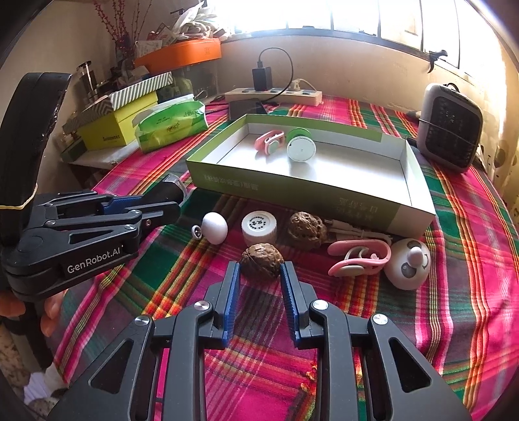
- If a tool sweeps the pink clip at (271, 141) leftward in the camera image, does the pink clip get closer to the white round toy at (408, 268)?
- no
- If a sheet slid horizontally across the camera's lens and covered the pink clip before the white round toy, which side did it come in from, left or right?
- left
- Sliding a ruler held flat across the picture from its top edge downward, which of the white round toy or the pink clip does the ruler reach first?
- the pink clip
- If the image centre were the origin and the x-axis pointed left, would the box at (363, 177)'s x value be negative or positive?
- negative
